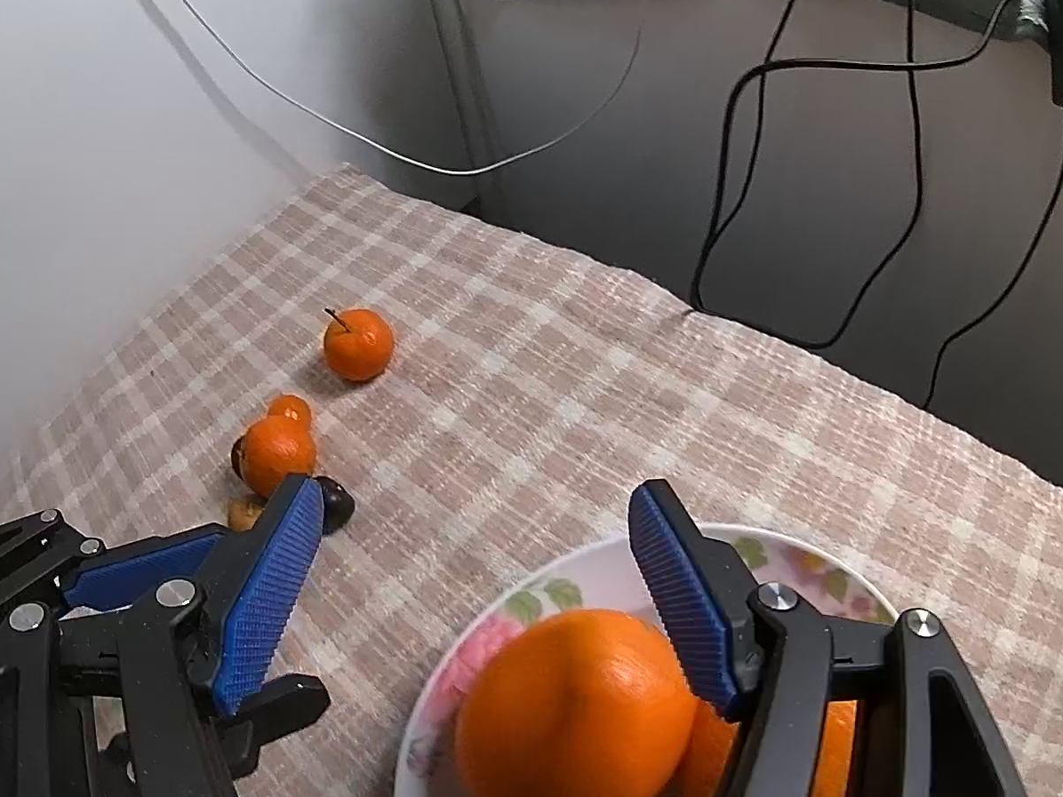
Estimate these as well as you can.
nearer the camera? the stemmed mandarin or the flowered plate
The flowered plate is in front.
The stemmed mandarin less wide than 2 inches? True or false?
true
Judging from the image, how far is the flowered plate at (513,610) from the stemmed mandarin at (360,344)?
About 6 inches.
